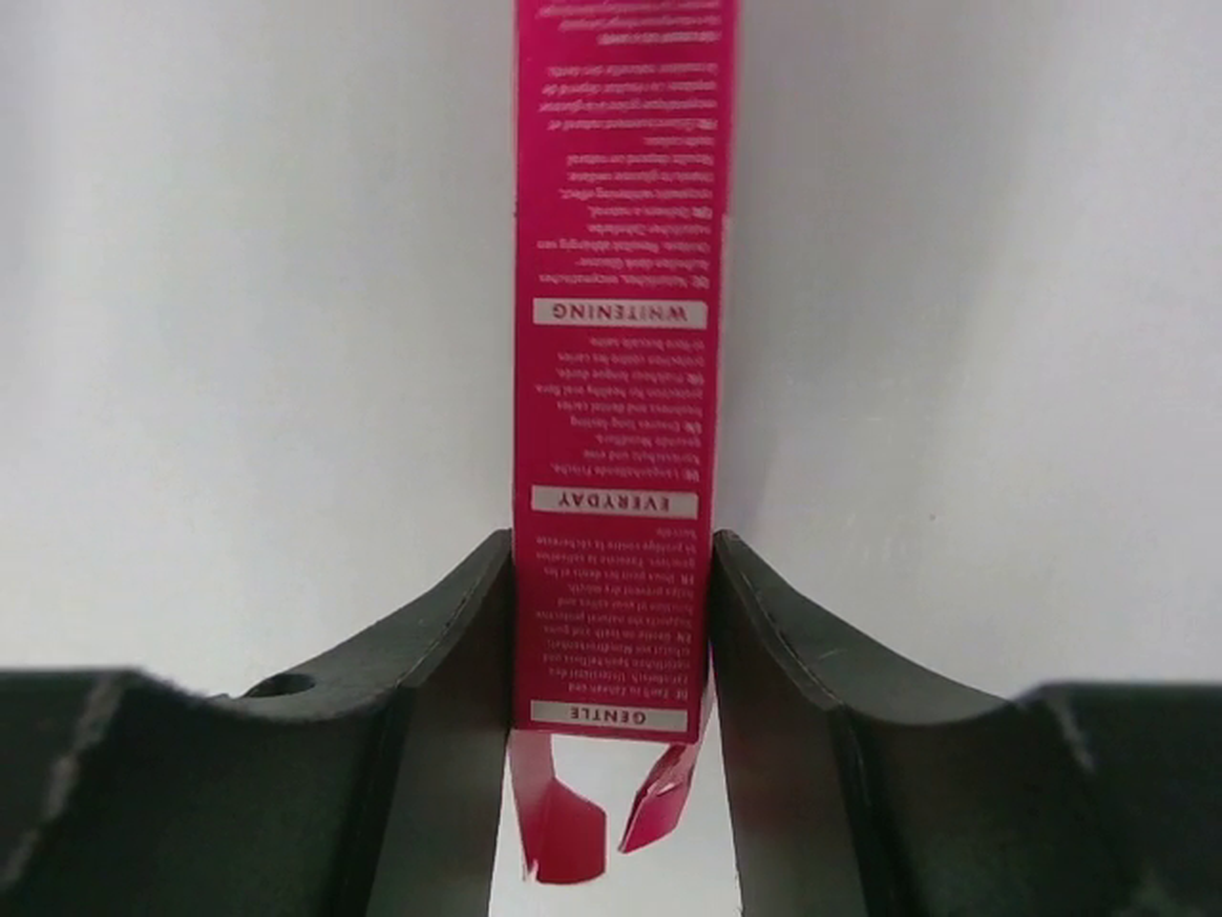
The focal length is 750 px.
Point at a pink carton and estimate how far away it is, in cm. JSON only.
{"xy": [613, 287], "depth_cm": 12.0}
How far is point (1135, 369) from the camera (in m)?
0.156
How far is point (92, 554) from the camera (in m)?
0.200
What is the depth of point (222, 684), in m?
0.207
